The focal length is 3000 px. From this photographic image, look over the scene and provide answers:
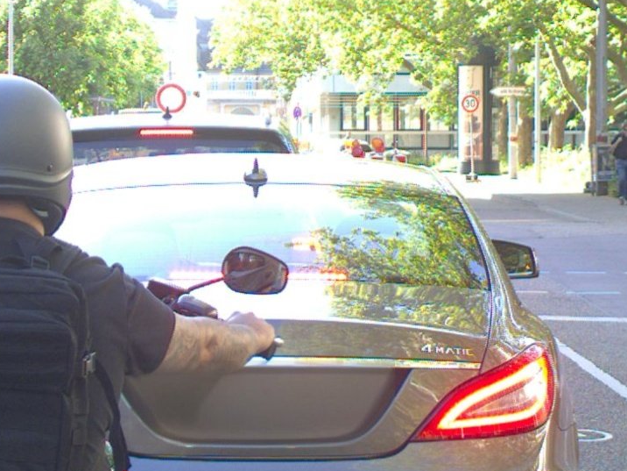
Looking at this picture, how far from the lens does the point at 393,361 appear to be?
26.5ft

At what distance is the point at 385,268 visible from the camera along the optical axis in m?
8.72

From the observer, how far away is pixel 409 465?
7945 mm

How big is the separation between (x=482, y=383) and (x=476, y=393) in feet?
0.15

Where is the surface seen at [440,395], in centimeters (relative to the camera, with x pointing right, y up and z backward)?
(34, -42, -797)

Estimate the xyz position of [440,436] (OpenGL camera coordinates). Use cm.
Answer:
(34, -53, -799)

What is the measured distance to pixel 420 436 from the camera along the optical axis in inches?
312

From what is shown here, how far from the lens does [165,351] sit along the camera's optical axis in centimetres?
511

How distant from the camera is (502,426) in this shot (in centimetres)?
804

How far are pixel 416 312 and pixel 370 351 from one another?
11.9 inches

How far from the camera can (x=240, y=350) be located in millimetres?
5559

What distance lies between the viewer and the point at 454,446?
8.00 meters

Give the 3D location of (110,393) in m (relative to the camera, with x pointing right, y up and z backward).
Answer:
(-0.33, -0.26, -4.93)

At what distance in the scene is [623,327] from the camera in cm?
2377
